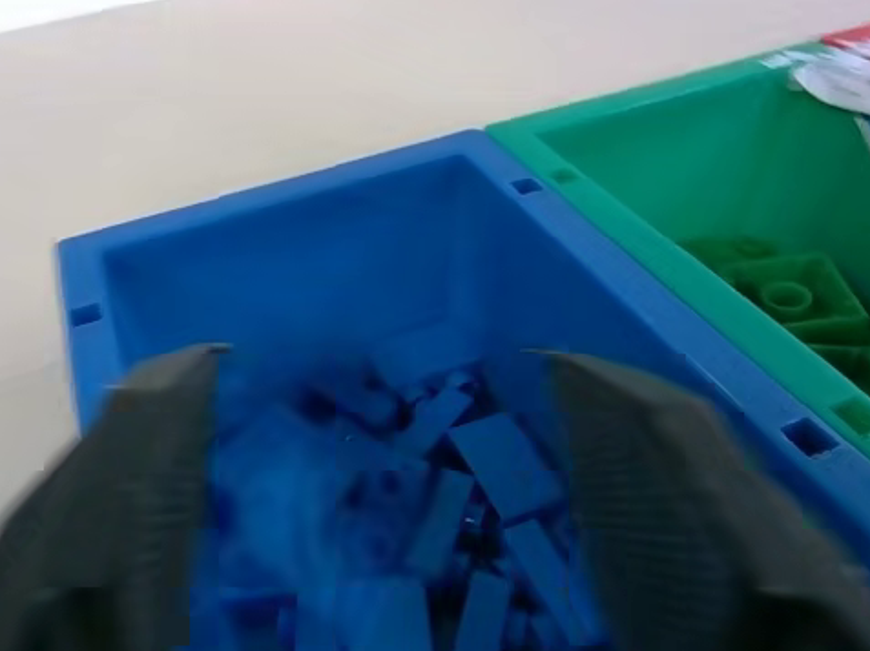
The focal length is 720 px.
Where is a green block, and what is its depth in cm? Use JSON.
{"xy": [799, 289], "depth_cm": 23.2}
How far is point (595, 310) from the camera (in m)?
0.17
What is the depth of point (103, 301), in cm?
16.8
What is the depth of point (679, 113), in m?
0.23
